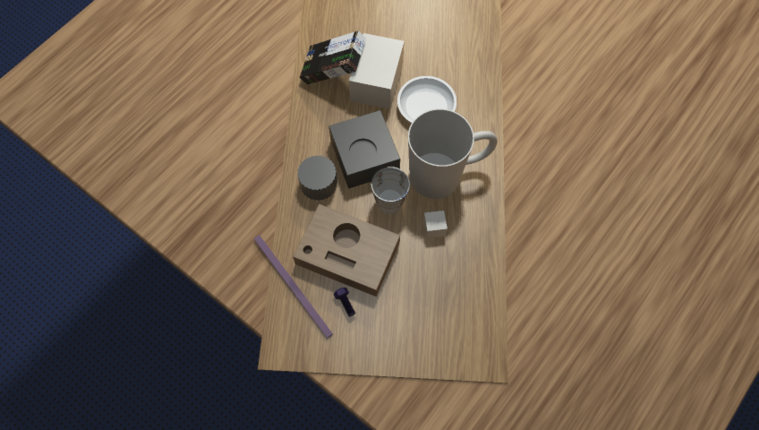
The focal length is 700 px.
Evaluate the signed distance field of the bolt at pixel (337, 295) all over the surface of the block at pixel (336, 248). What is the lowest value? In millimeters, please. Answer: 5 mm
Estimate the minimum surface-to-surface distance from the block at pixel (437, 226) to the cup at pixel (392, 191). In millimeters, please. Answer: 29 mm
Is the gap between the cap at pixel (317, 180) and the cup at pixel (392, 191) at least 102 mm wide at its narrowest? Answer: No
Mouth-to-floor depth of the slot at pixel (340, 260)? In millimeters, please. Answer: 10 mm
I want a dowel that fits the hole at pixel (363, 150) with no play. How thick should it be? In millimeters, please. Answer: 35 mm
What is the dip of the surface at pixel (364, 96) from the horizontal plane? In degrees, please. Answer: 90 deg
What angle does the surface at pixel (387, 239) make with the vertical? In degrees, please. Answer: 90 deg
